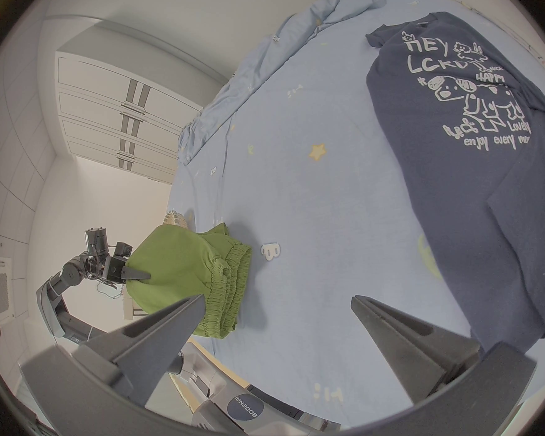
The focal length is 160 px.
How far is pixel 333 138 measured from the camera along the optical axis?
9.86 inches

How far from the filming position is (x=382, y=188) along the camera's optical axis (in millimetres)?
181

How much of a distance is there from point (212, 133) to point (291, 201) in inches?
27.38

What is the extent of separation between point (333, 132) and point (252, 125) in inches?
12.02

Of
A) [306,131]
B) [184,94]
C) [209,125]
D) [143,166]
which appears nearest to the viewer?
[306,131]

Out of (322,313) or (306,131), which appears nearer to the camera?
(322,313)

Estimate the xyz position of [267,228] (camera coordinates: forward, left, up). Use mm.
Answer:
(312, 9, -21)

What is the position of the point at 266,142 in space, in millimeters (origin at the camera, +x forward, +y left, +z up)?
(387, 16, 193)

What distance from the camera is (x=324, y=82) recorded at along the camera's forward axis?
0.957 ft

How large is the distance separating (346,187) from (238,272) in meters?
0.243

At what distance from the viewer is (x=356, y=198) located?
0.669 ft

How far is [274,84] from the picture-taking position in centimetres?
44.7

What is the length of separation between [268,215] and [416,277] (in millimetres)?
261

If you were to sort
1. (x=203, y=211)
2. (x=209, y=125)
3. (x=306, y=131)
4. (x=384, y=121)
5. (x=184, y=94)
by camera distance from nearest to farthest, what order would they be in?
(x=384, y=121)
(x=306, y=131)
(x=203, y=211)
(x=209, y=125)
(x=184, y=94)

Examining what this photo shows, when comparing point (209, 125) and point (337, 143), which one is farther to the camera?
point (209, 125)

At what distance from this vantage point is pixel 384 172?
181mm

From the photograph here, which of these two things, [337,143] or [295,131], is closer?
[337,143]

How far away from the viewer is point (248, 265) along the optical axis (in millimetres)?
317

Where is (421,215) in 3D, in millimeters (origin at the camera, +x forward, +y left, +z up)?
(137, -165, 4)

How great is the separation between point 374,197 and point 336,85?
0.265 m

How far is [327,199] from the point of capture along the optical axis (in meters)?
0.237

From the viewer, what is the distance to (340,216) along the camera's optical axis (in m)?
0.215

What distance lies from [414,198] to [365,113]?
0.165 metres
